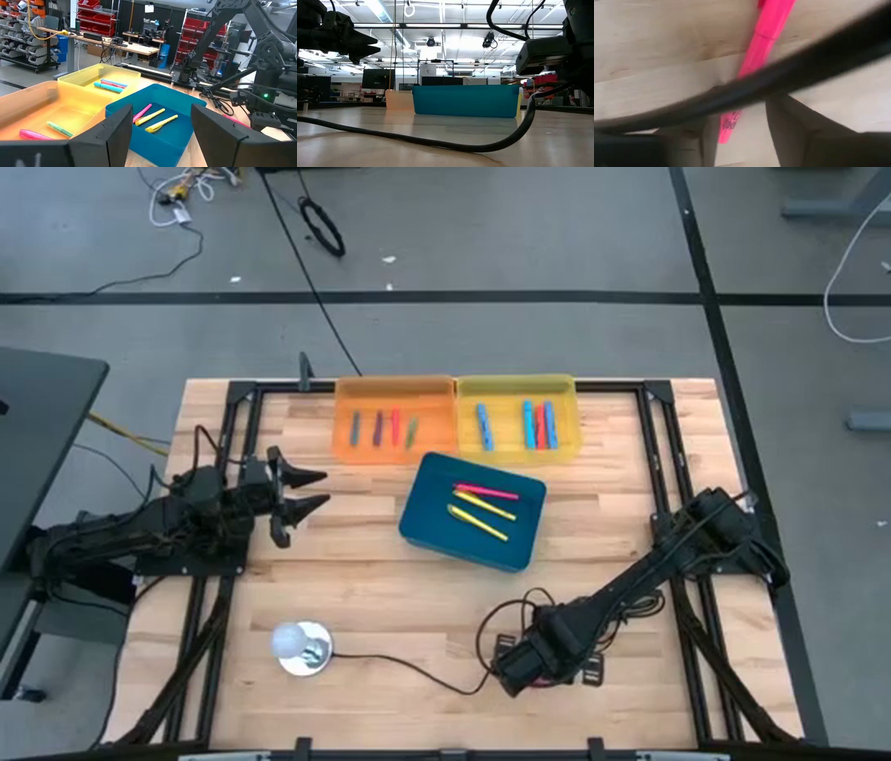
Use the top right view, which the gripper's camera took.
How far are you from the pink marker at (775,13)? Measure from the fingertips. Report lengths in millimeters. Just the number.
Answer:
51
